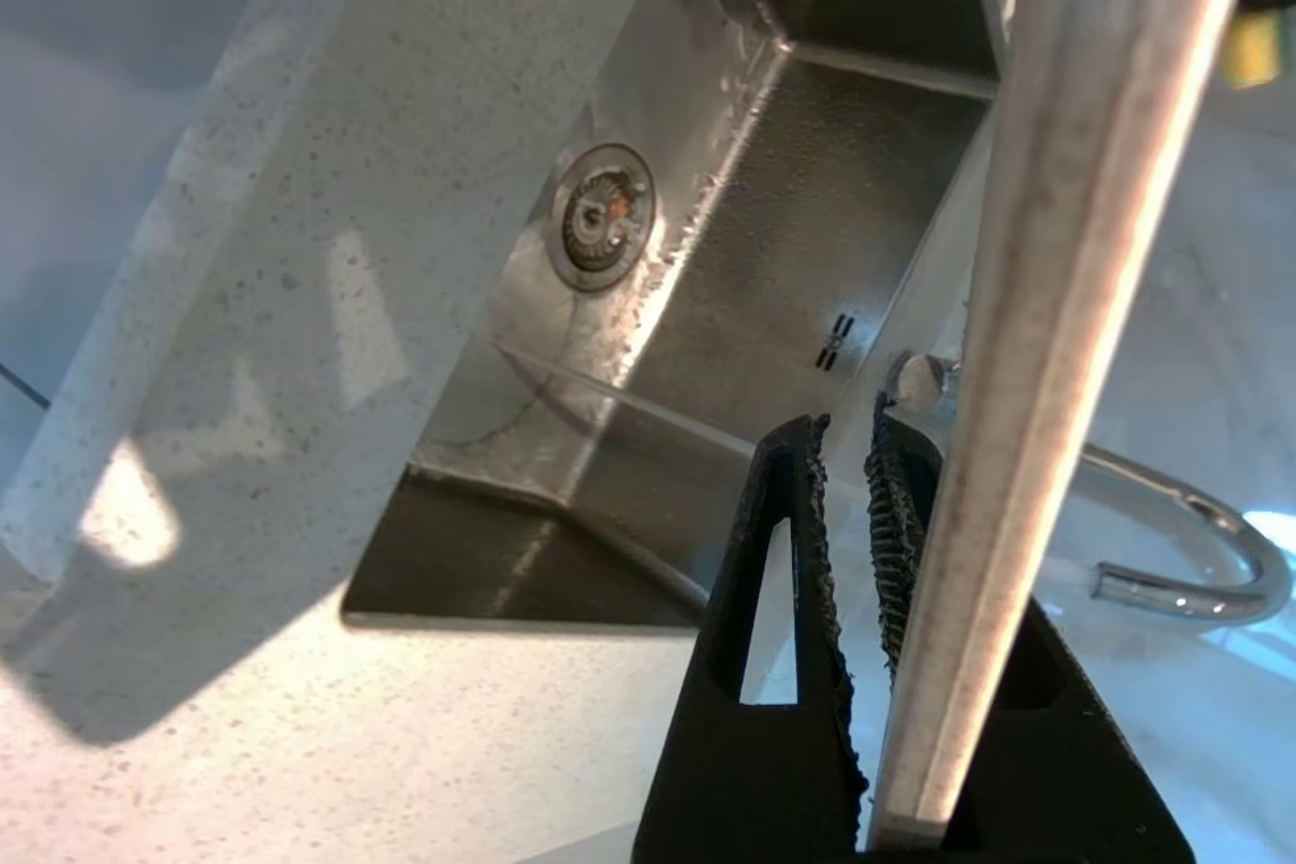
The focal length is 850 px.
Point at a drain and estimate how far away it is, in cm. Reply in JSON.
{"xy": [605, 192], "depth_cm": 65.1}
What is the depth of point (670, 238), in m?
0.737
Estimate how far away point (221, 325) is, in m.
0.237
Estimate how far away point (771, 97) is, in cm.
75.7
